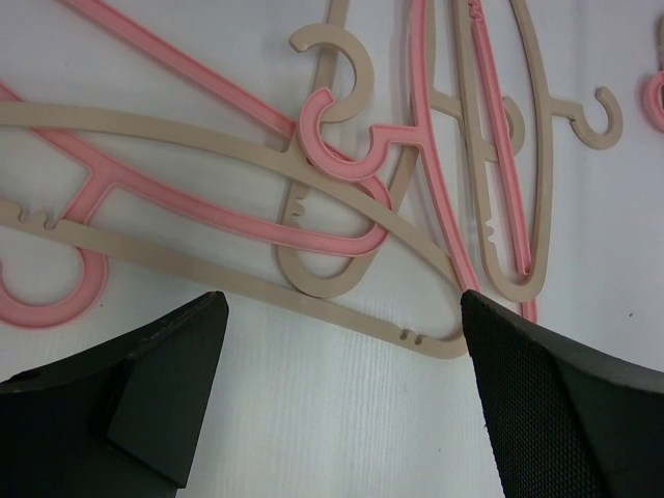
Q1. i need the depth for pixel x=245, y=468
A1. 29.8 cm

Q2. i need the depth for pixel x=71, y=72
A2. 29.3 cm

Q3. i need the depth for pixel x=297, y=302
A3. 32.2 cm

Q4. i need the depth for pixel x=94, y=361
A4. 8.5 cm

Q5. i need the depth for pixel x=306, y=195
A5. 33.6 cm

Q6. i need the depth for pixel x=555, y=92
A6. 45.0 cm

